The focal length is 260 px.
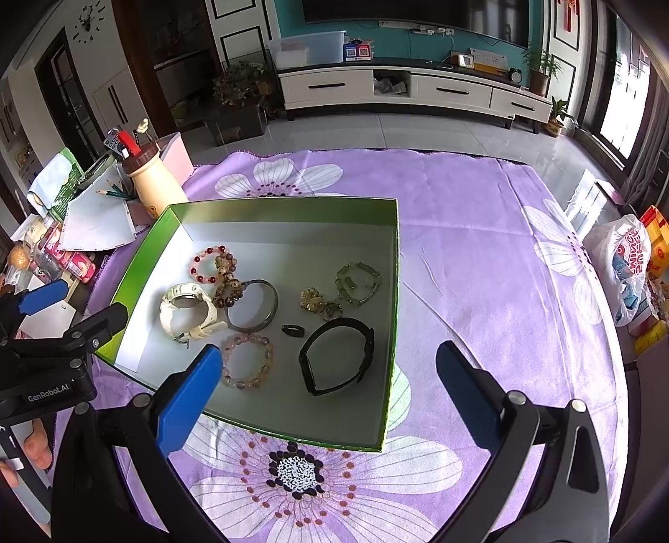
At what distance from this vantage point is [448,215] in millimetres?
306

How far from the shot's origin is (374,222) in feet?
0.813

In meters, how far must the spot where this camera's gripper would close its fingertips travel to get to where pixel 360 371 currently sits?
0.083

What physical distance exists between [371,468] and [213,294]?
0.788 feet

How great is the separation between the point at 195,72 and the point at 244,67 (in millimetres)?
1859

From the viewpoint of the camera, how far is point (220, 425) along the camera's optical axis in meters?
0.189

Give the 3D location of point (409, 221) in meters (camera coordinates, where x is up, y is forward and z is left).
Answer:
(0.062, 0.307, -0.098)

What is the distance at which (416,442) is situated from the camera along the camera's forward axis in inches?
6.63

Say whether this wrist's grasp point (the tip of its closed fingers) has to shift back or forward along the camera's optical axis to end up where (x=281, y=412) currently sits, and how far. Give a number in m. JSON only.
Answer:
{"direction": "forward", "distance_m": 0.064}

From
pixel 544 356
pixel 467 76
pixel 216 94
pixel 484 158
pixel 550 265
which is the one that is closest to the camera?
pixel 544 356

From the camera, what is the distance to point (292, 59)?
1193 mm

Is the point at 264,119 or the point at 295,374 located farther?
the point at 264,119

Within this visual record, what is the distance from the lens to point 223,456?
171mm

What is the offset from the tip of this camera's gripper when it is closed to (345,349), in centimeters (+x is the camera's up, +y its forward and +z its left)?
(-3.3, 9.3, -1.1)

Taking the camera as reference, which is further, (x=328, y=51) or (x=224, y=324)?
(x=328, y=51)

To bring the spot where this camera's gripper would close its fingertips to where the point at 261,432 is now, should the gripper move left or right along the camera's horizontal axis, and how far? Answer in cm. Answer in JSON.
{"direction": "left", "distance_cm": 4.1}

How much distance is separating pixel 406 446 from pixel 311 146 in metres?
1.442

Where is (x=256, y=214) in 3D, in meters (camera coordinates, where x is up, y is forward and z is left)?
(0.062, 0.266, 0.081)

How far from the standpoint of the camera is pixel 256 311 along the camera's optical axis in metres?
0.254

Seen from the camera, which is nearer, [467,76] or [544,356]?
[544,356]

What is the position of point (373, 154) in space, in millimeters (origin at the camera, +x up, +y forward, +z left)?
(202, 408, -73)

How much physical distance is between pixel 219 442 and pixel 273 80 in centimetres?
190.3

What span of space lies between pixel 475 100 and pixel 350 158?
1.604 meters

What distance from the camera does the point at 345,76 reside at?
1269 mm

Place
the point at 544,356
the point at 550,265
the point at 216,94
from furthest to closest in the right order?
the point at 216,94
the point at 550,265
the point at 544,356

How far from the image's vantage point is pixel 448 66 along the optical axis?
116.6 centimetres

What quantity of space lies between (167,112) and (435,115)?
8.074ft
